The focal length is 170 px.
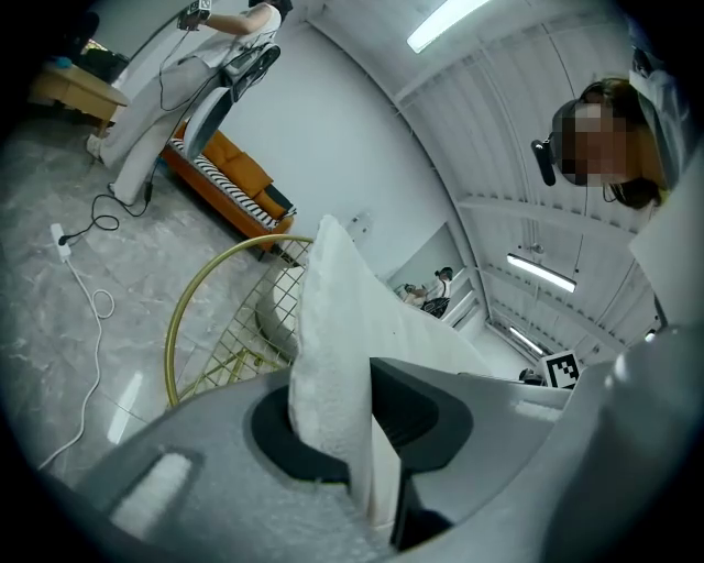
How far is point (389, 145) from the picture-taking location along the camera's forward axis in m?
2.043

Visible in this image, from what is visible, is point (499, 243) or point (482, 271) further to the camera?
point (482, 271)

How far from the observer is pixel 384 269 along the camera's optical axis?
9.419ft

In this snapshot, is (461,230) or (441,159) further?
(461,230)

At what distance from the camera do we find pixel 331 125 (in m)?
1.732

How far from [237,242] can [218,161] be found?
40.10 inches

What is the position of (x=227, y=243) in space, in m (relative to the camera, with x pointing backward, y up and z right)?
(-1.334, 0.325, -1.208)

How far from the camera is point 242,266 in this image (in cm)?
130.7

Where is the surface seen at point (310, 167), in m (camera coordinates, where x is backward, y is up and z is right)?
(-1.904, 1.444, -0.573)

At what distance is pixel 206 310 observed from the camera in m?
0.723

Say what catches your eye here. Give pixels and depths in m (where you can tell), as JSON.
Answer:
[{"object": "cushion", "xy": [329, 364]}, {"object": "orange sofa", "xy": [226, 181], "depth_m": 1.307}]

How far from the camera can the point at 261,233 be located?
1458 mm

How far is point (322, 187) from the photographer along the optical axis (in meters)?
2.057

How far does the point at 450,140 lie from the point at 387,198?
131.3cm

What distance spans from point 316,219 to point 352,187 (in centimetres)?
68.2

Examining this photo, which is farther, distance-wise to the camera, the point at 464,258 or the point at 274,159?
the point at 464,258

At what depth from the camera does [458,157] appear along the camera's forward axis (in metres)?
1.954

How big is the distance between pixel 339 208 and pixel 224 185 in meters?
1.441
